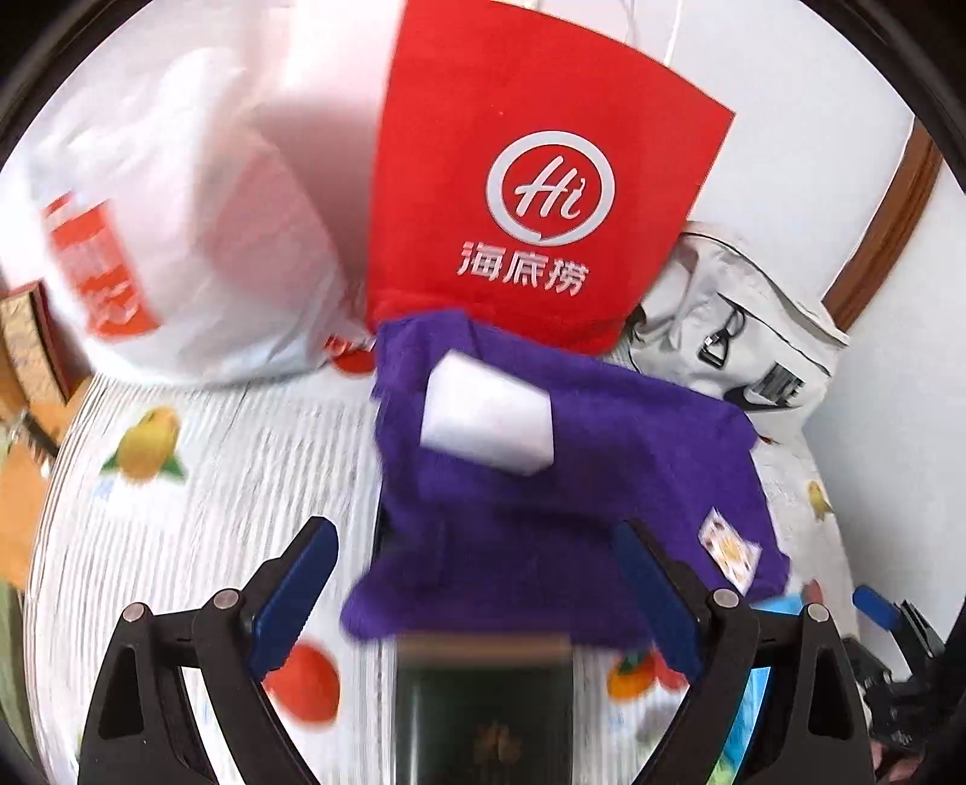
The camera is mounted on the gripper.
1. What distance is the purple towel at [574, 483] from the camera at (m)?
0.252 m.
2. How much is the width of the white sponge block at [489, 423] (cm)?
5.9 cm.
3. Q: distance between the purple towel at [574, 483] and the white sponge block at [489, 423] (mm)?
83 mm.
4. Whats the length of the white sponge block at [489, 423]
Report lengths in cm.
8.4 cm.
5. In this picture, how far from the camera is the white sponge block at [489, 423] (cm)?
21.6 cm.
